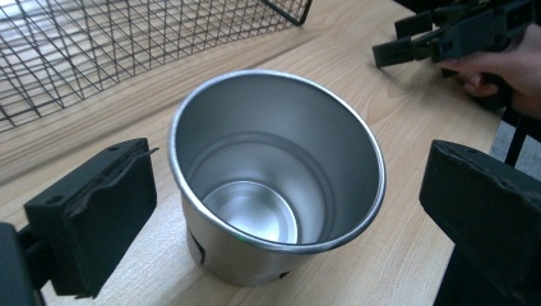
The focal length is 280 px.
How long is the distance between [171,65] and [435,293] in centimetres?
25.2

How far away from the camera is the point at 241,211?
0.166 m

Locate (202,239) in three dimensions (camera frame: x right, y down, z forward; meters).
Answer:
(-0.025, 0.031, 0.101)

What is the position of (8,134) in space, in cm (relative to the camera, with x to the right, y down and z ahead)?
(-15.9, -1.1, 16.6)

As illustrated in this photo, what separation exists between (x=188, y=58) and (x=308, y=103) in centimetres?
15.6

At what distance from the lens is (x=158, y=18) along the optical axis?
0.266 meters

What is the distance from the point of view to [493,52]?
25.2 cm

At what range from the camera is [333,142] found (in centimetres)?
13.4

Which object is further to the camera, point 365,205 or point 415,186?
point 415,186

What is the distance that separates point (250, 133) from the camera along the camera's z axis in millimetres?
147

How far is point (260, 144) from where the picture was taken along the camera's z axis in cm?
15.4

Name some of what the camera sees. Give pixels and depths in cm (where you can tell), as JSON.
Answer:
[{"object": "steel cup", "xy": [277, 177], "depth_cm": 16.8}, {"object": "wire basket", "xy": [115, 43]}]

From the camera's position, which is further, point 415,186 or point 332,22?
point 332,22

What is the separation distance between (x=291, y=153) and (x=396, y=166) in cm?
11.4

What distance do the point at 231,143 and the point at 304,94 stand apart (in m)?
0.046

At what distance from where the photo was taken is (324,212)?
0.144 meters

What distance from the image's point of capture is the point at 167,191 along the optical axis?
16.8cm

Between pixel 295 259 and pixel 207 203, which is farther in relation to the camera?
pixel 207 203
